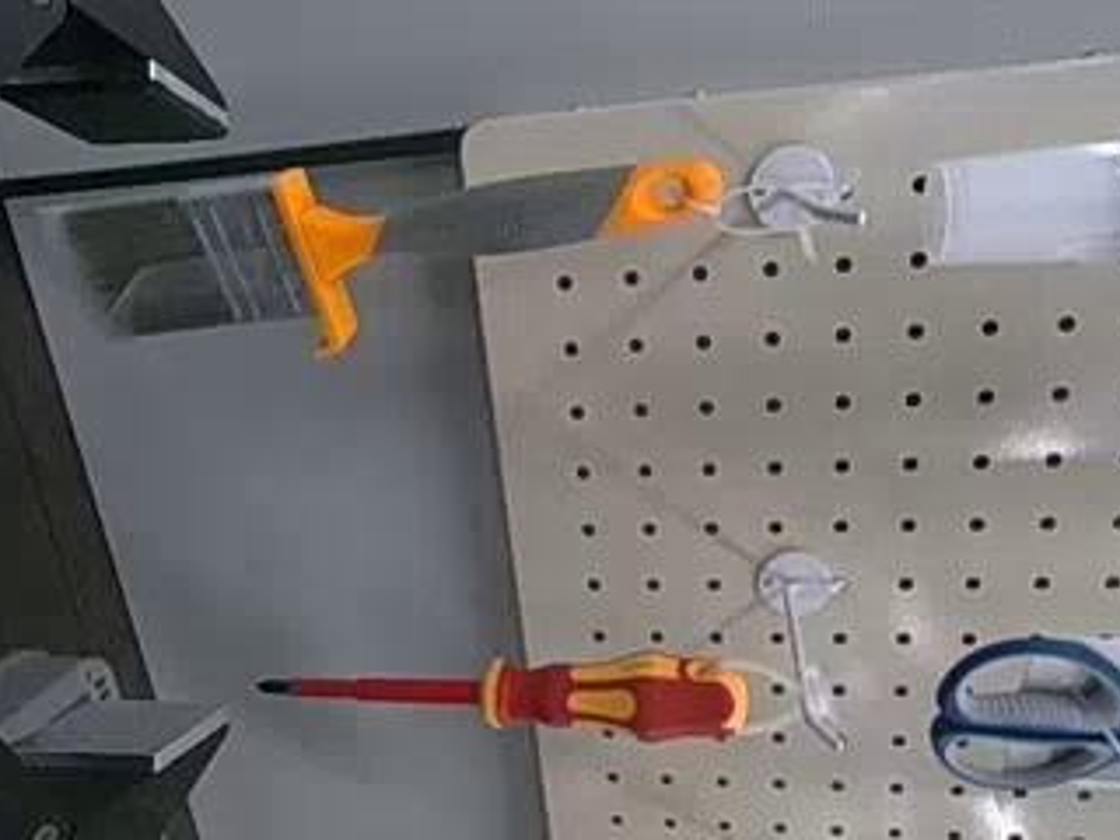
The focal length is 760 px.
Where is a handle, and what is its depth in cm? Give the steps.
Position in the image: (652, 694)
Edge pixels: (484, 696), (747, 696)
Size in pixels = 747 - 484 = 263 px
Real size ≈ 9.8 cm
Distance = focal length * real size / size in pixels = 760 * 9.8 / 263 = 28.3 cm
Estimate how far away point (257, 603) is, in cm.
44.0
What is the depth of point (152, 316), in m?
0.269
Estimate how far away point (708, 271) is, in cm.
31.5
